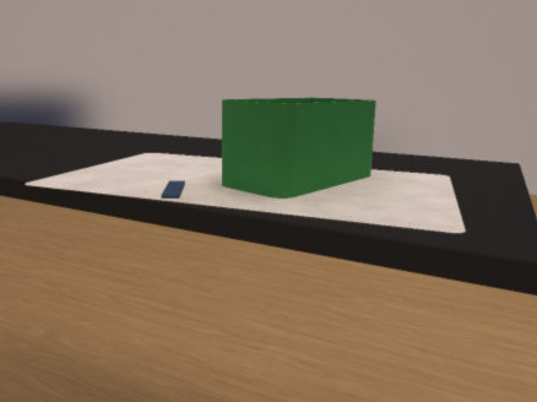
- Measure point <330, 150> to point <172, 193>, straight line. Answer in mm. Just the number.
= 214
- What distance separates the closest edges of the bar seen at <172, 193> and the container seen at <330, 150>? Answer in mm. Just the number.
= 49
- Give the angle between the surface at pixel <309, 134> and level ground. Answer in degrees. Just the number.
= 90
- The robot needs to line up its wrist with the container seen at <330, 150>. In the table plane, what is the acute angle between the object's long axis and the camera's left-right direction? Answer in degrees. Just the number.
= 50
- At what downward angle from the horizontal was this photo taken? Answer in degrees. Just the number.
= 14
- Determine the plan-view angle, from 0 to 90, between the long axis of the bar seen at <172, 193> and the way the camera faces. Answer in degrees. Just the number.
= 5
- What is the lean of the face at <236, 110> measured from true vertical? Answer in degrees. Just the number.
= 0
